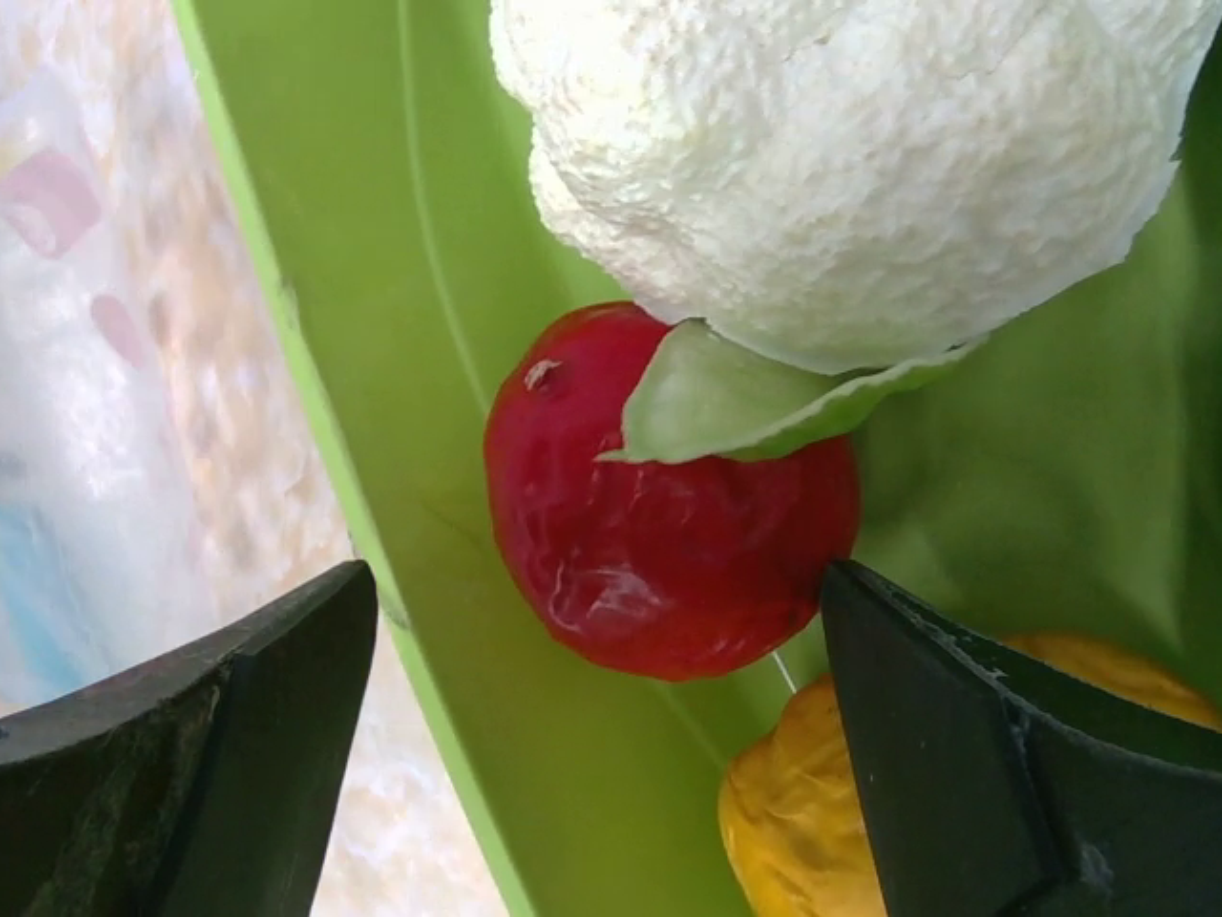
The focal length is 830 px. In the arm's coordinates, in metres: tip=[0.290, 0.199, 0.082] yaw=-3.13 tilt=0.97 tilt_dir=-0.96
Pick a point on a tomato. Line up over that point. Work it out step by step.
Tomato: at (669, 558)
Going straight down, the gripper lands at: (599, 577)
Error right in the image ≈ 0.018 m
Error up in the image ≈ 0.007 m
Image right, in the arm's axes = (cos(yaw), sin(yaw)) = (cos(-3.13), sin(-3.13)) = (-1.000, -0.012)
Image up, in the arm's axes = (-sin(yaw), cos(yaw)) = (0.012, -1.000)
Move = error right × image right + error up × image up = 0.018 × (-1.000, -0.012) + 0.007 × (0.012, -1.000) = (-0.018, -0.007) m
Goal = tip + move = (0.290, 0.199) + (-0.018, -0.007) = (0.272, 0.192) m
Distance to move = √((-0.018)² + (-0.007)²) = 0.019 m
Lined up already (within 0.02 m)? 0.019 < 0.02, so yes
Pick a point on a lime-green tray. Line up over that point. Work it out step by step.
Lime-green tray: at (1051, 486)
Going straight down, the gripper lands at: (599, 577)
Error right in the image ≈ 0.059 m
Error up in the image ≈ 0.015 m
Image right, in the arm's axes = (cos(yaw), sin(yaw)) = (cos(-3.13), sin(-3.13)) = (-1.000, -0.012)
Image up, in the arm's axes = (-sin(yaw), cos(yaw)) = (0.012, -1.000)
Move = error right × image right + error up × image up = 0.059 × (-1.000, -0.012) + 0.015 × (0.012, -1.000) = (-0.059, -0.016) m
Goal = tip + move = (0.290, 0.199) + (-0.059, -0.016) = (0.231, 0.183) m
Distance to move = √((-0.059)² + (-0.016)²) = 0.061 m
Lined up already (within 0.02 m)? 0.061 ≥ 0.02, so no
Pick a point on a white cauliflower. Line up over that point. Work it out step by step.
White cauliflower: at (842, 172)
Going straight down, the gripper lands at: (599, 577)
Error right in the image ≈ 0.052 m
Error up in the image ≈ 0.060 m
Image right, in the arm's axes = (cos(yaw), sin(yaw)) = (cos(-3.13), sin(-3.13)) = (-1.000, -0.012)
Image up, in the arm's axes = (-sin(yaw), cos(yaw)) = (0.012, -1.000)
Move = error right × image right + error up × image up = 0.052 × (-1.000, -0.012) + 0.060 × (0.012, -1.000) = (-0.051, -0.061) m
Goal = tip + move = (0.290, 0.199) + (-0.051, -0.061) = (0.239, 0.138) m
Distance to move = √((-0.051)² + (-0.061)²) = 0.080 m
Lined up already (within 0.02 m)? 0.080 ≥ 0.02, so no
